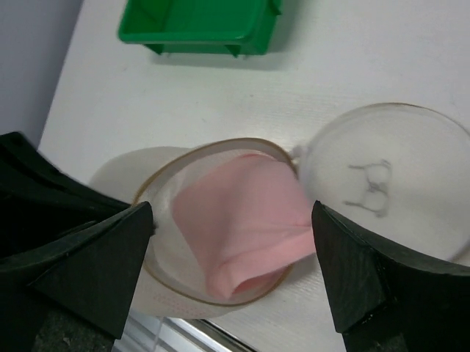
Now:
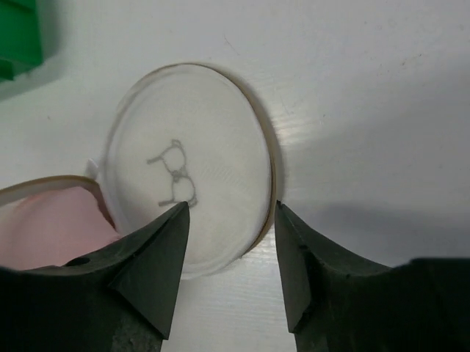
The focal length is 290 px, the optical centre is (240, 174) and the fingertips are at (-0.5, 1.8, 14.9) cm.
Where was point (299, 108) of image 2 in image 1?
out of view
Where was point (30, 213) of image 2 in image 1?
[252, 167]
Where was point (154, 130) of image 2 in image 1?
[366, 145]
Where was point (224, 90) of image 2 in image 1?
[457, 142]
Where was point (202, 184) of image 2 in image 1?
[397, 203]
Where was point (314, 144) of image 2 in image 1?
out of view
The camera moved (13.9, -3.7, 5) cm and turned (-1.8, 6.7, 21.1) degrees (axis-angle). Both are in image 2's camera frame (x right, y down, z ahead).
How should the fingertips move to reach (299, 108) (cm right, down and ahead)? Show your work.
Match in image 1: out of view, so can't triangulate
Estimated depth ≈ 18.9 cm
Right of the camera = (x - centre x) · depth / focal length = (299 - 240) · 18.9 / 290 = 3.8 cm
Down from the camera = (y - centre y) · depth / focal length = (108 - 174) · 18.9 / 290 = -4.3 cm
Offset = (right, down, depth) - fingertips = (3.8, -4.3, 18.9) - (-0.5, 1.8, 14.9) = (4.3, -6.1, 4.0) cm
Would closing now pinch that exact spot? no
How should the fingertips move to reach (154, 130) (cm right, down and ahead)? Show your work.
Match in image 1: (366, 145)
Lens distortion: small
With the camera's turn undone = (366, 145) rotated by (1.8, -6.7, -21.1) degrees = (309, 101)
Disparity in x = 309 - 154 = 155 px
Pixels from centre = 309 - 240 = 69 px
Depth = (focal length · move right - pixels from centre · move ahead) / disparity = (290 · 13.9 - 69 · 5) / 155 = (4031 - 345) / 155 = 3686 / 155 = 23.8 cm
Right of the camera = (x - centre x) · depth / focal length = (154 - 240) · 23.8 / 290 = -7.1 cm
Down from the camera = (y - centre y) · depth / focal length = (130 - 174) · 23.8 / 290 = -3.6 cm
Offset = (right, down, depth) - fingertips = (-7.1, -3.6, 23.8) - (-0.5, 1.8, 14.9) = (-6.6, -5.4, 8.9) cm
Would closing now pinch that exact spot? no
